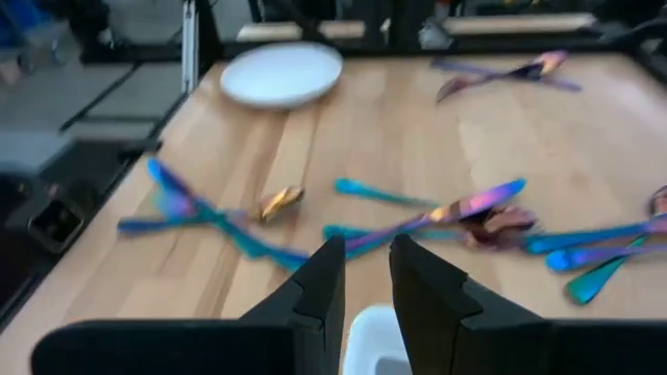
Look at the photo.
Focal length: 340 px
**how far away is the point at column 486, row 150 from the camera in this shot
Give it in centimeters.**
41.0 centimeters

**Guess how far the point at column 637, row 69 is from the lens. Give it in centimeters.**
52.4 centimeters

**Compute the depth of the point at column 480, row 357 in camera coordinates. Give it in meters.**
0.052 meters

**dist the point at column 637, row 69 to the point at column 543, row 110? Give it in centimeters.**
21.2 centimeters

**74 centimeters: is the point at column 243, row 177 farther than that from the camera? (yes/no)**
No

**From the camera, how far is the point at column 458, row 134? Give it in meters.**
0.436 meters

